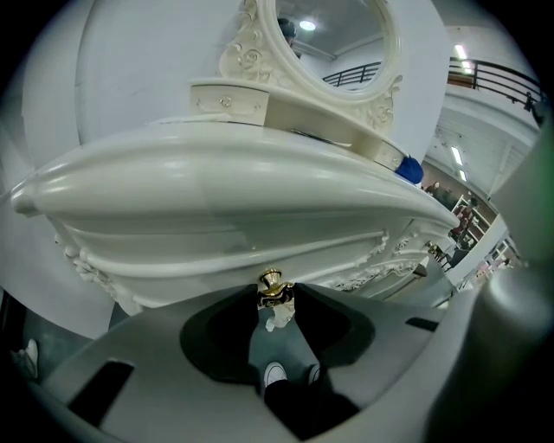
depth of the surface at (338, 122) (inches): 13.1
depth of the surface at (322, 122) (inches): 13.5
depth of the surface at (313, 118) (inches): 13.0
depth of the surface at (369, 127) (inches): 11.4
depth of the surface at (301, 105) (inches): 10.6
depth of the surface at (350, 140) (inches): 15.3
